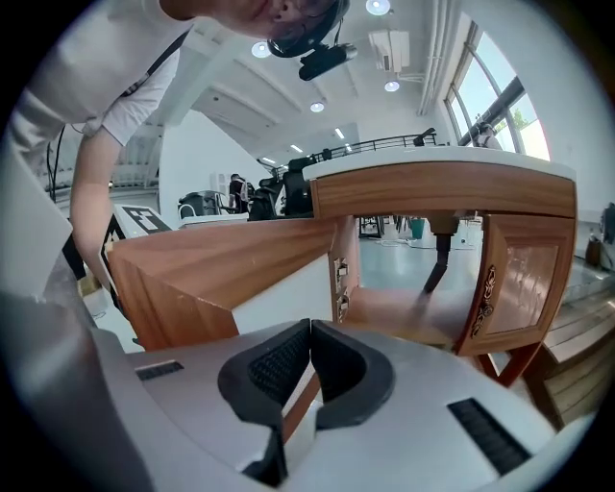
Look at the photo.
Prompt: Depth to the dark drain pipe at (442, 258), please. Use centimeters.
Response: That's 32.8 cm.

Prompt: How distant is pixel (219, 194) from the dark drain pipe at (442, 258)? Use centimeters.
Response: I'd say 282.7 cm.

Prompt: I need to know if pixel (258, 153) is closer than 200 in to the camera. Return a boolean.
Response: false

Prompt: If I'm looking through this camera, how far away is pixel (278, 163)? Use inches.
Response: Depth: 363.6 in.

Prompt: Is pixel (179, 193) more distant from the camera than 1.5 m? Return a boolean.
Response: true

